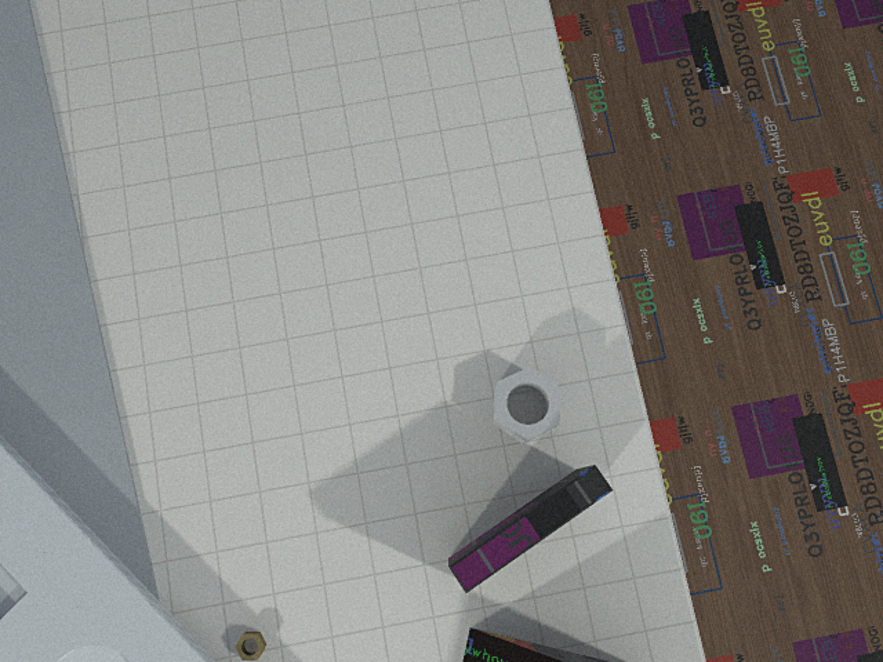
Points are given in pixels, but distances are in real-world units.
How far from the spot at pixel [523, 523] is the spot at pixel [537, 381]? Around 6.3 cm
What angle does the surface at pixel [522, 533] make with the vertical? Around 90°
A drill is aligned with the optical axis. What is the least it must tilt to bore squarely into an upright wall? Around 78°
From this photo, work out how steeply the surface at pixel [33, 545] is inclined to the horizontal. Around 0°
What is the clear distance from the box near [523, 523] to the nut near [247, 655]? Around 7.7 cm
